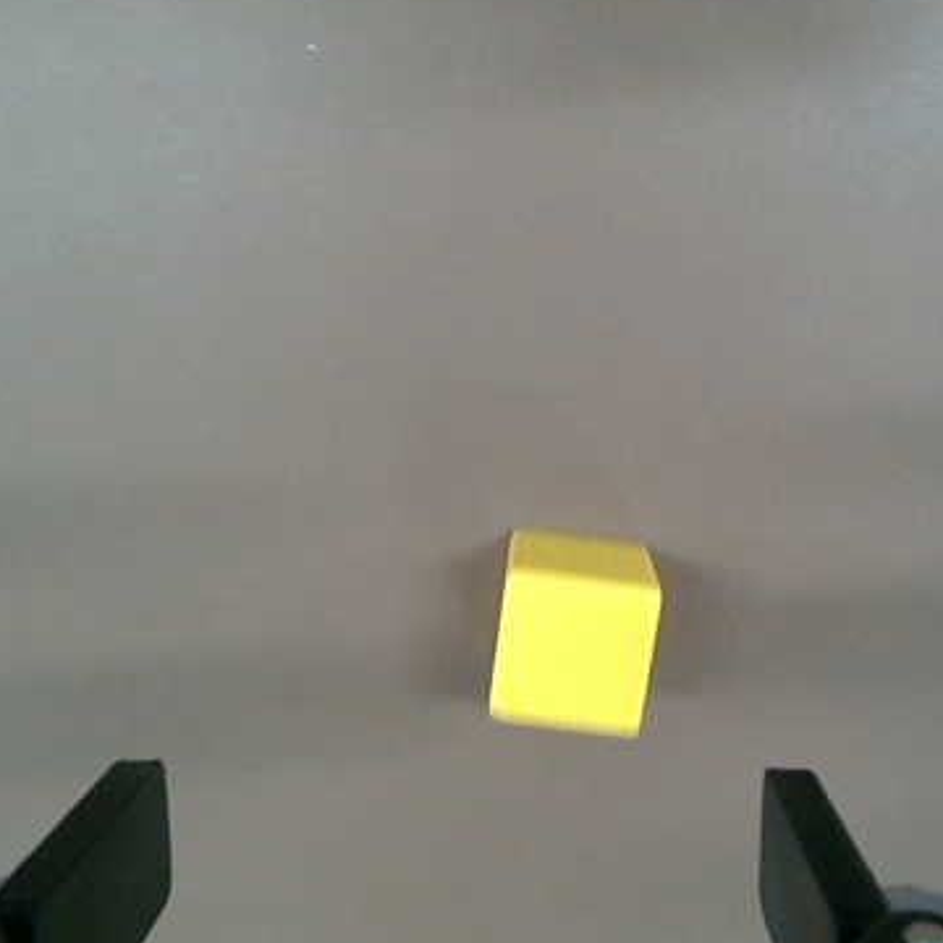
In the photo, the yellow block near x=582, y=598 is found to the right of the gripper.
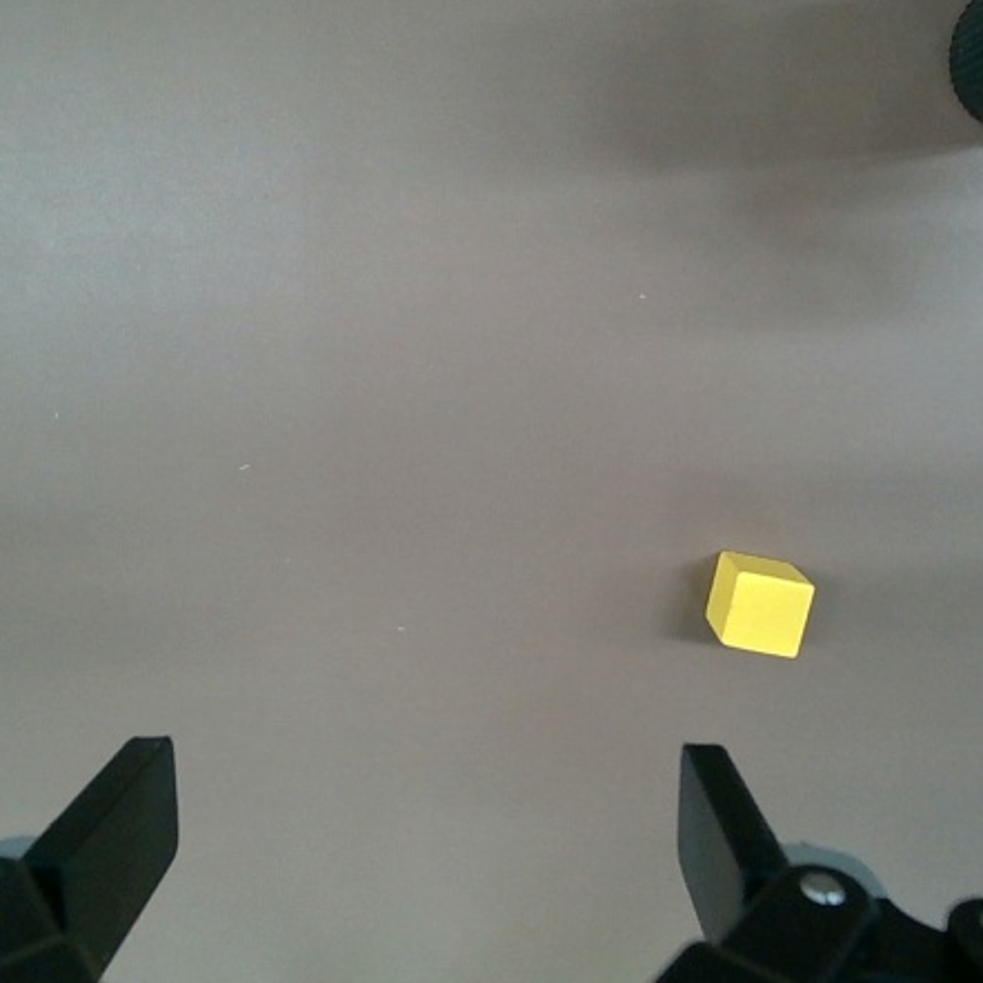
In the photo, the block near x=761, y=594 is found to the right of the gripper.
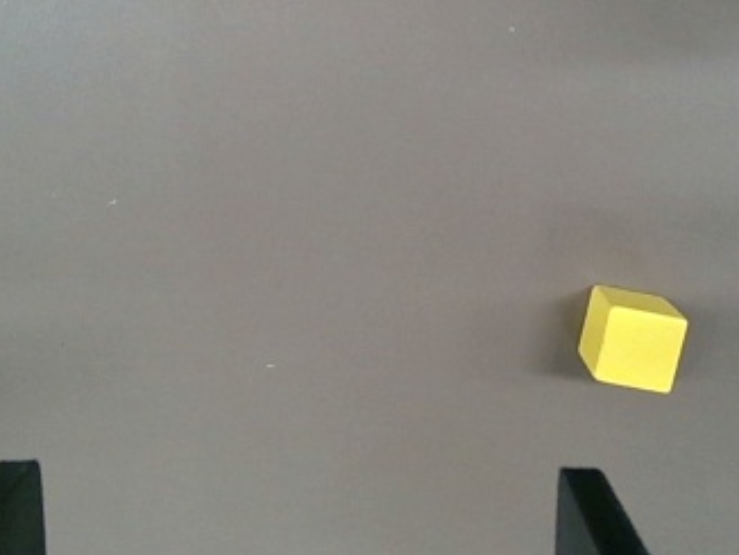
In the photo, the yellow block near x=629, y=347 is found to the right of the gripper.
